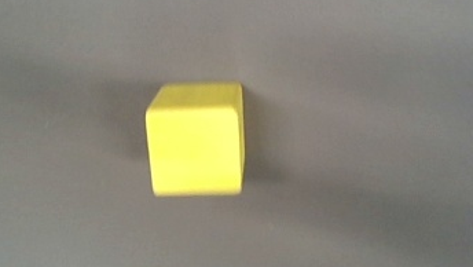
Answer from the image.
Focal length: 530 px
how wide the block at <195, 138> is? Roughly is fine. about 51 mm
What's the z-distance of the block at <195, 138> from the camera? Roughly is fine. about 282 mm
